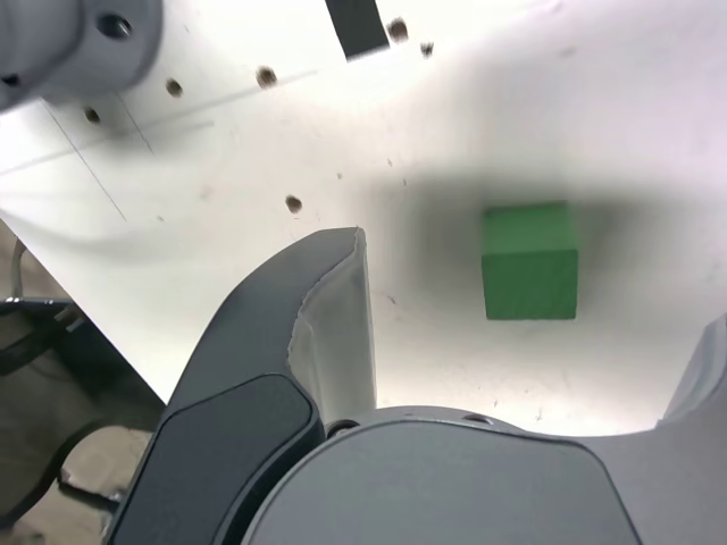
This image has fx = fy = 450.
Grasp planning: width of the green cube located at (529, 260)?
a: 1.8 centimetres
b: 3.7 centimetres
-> b
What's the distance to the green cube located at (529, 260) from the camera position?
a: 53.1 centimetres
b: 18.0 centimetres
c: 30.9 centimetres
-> b
